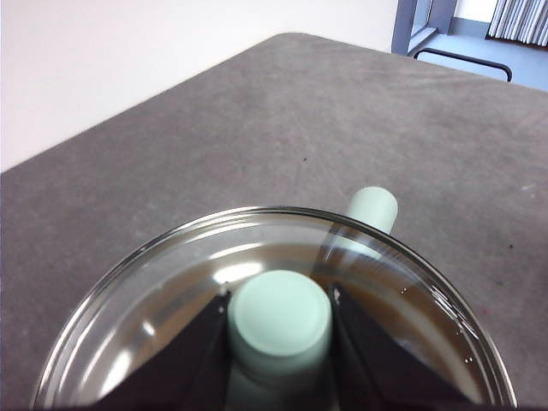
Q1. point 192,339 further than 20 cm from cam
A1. nope

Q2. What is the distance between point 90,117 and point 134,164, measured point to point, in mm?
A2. 128 mm

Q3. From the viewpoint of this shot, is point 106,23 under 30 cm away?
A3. nope

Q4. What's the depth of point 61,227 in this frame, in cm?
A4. 40.6 cm

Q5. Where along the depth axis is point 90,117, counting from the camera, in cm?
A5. 54.5 cm

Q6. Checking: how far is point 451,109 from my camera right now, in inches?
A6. 22.4 in

